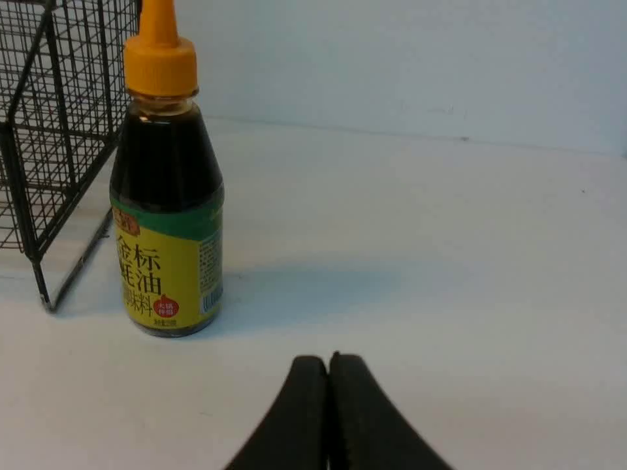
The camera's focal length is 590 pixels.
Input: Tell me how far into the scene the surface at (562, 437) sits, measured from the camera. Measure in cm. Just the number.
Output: 30.6
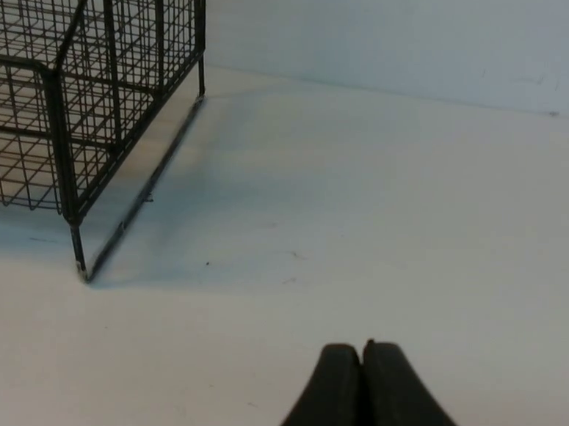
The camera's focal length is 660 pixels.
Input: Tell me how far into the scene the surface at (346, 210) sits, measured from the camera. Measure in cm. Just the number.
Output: 42.5
